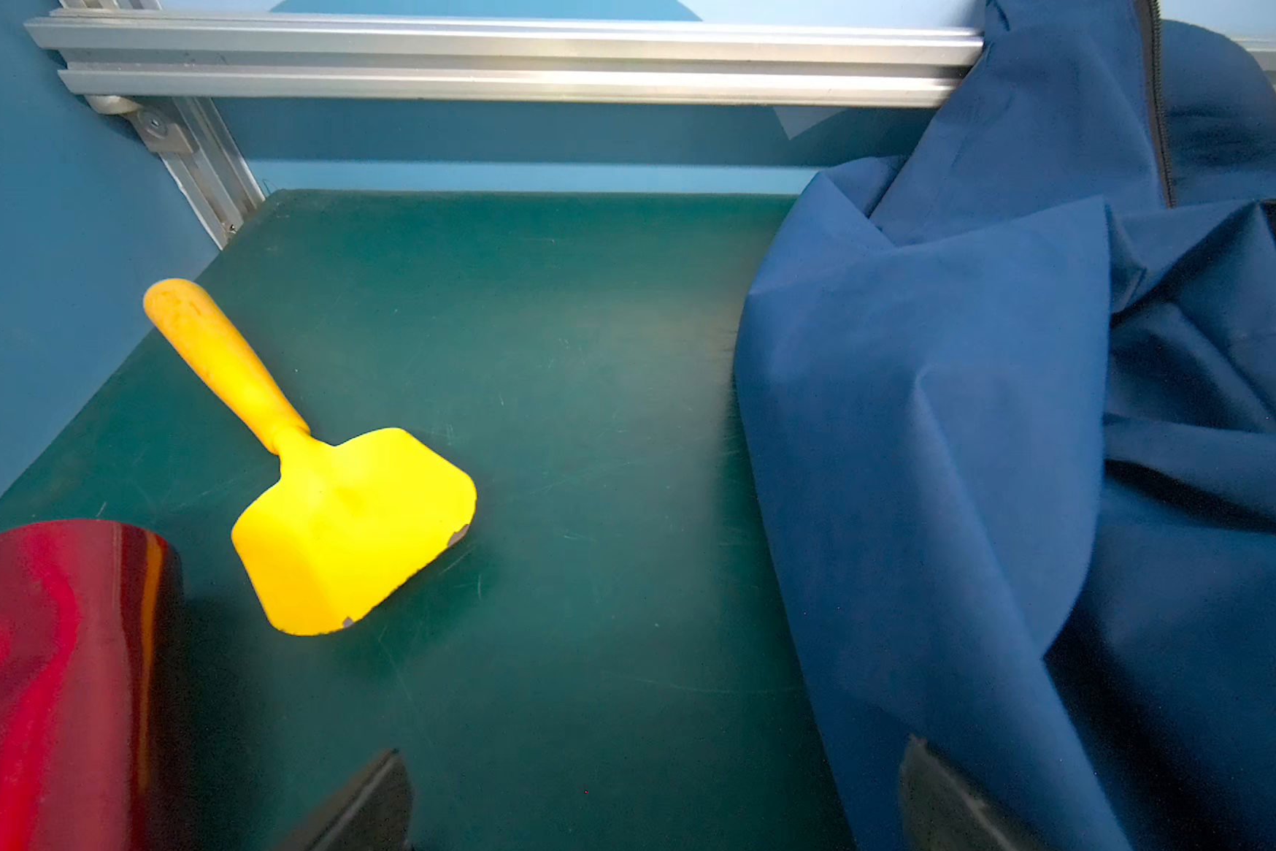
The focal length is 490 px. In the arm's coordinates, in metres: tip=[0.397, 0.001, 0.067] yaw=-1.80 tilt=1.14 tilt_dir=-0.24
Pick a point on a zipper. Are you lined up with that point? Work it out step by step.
Zipper: pixel (1152, 74)
Where the gripper would land if lowered vertically: (639, 811)
Gap right in the picture ≈ 0.246 m
Gap up in the picture ≈ 0.271 m
Picture right, in the arm's axes = (cos(yaw), sin(yaw)) = (cos(-1.80), sin(-1.80)) = (-0.227, -0.974)
Picture up, in the arm's axes = (-sin(yaw), cos(yaw)) = (0.974, -0.227)
Move = gap right · picture right + gap up · picture up = 0.246 · (-0.227, -0.974) + 0.271 · (0.974, -0.227) = (0.208, -0.301) m
New position = tip + move = (0.397, 0.001) + (0.208, -0.301) = (0.605, -0.300) m
Length of the move = √(0.208² + (-0.301)²) = 0.366 m
Lined up (within 0.02 m)? 0.366 ≥ 0.02, so no
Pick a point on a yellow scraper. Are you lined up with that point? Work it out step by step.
Yellow scraper: pixel (369, 503)
Where the gripper would land if lowered vertically: (639, 811)
Gap right in the picture ≈ -0.089 m
Gap up in the picture ≈ 0.077 m
Picture right, in the arm's axes = (cos(yaw), sin(yaw)) = (cos(-1.80), sin(-1.80)) = (-0.227, -0.974)
Picture up, in the arm's axes = (-sin(yaw), cos(yaw)) = (0.974, -0.227)
Move = gap right · picture right + gap up · picture up = -0.089 · (-0.227, -0.974) + 0.077 · (0.974, -0.227) = (0.095, 0.069) m
New position = tip + move = (0.397, 0.001) + (0.095, 0.069) = (0.492, 0.070) m
Length of the move = √(0.095² + 0.069²) = 0.117 m
Lined up (within 0.02 m)? 0.117 ≥ 0.02, so no
